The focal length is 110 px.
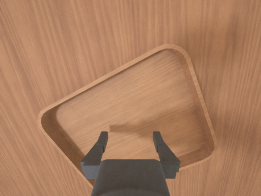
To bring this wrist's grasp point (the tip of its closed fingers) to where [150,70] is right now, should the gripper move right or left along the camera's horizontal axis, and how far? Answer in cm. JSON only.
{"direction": "right", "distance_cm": 2.8}

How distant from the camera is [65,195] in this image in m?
0.24

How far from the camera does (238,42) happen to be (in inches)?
5.75

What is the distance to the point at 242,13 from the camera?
136 mm

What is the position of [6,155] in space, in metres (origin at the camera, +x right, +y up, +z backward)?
(-0.238, -0.111, -0.207)

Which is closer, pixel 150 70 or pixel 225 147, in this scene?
pixel 150 70

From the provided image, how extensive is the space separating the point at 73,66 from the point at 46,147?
16.2 centimetres

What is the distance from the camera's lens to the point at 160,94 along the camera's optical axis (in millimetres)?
165

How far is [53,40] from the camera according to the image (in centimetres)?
14.6

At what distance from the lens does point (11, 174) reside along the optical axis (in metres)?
0.22

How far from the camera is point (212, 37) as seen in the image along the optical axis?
144 millimetres

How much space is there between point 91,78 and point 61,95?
0.06m

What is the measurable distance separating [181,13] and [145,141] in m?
0.20

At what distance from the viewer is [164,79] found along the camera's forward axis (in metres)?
0.16

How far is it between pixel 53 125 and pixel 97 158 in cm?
11.2

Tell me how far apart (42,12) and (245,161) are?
41.1cm

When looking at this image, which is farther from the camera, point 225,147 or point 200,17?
point 225,147

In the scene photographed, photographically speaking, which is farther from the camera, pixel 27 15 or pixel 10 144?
pixel 10 144

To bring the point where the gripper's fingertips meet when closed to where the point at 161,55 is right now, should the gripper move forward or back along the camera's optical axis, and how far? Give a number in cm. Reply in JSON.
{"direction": "back", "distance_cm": 1.9}

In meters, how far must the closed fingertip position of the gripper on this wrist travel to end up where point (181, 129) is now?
0.09

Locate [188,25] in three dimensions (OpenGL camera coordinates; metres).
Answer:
(0.075, 0.094, -0.140)

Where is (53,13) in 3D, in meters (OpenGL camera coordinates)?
(-0.098, 0.107, -0.137)

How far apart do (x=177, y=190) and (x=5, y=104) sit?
36.4 centimetres

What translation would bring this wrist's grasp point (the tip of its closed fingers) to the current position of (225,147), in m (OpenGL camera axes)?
(0.175, -0.034, -0.031)

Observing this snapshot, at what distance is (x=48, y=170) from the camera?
0.22 m
